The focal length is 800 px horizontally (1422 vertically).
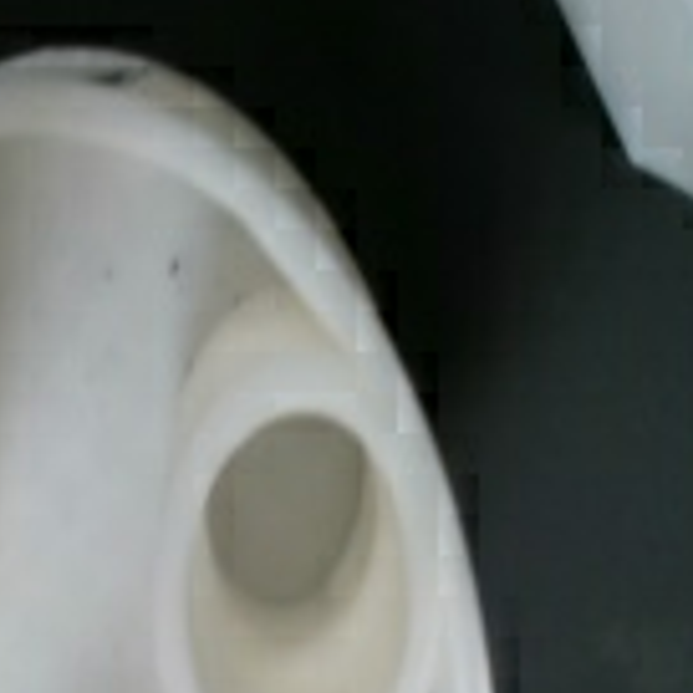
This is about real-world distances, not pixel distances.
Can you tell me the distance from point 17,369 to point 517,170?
7.1 centimetres

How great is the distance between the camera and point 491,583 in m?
0.125

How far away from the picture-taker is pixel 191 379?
0.346ft

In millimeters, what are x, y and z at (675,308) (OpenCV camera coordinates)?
(48, -3, 122)

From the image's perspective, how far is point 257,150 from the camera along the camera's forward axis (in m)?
0.106

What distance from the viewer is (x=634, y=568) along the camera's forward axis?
0.127 metres

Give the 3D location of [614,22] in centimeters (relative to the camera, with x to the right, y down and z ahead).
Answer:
(3.1, -2.1, 9.9)

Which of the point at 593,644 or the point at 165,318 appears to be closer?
the point at 165,318

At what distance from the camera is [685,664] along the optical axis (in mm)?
131

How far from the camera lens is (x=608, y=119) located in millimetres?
117

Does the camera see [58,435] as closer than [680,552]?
Yes

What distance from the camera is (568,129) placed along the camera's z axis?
116 mm

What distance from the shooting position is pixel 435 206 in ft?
0.378

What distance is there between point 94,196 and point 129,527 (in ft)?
0.086

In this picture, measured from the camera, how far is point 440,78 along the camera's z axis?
11.3cm

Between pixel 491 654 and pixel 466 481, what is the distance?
17 millimetres

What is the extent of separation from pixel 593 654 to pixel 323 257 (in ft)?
0.221

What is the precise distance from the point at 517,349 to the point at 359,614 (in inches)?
1.31

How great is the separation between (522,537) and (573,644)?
1.3cm

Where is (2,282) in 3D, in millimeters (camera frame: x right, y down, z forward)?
(-46, -5, 104)
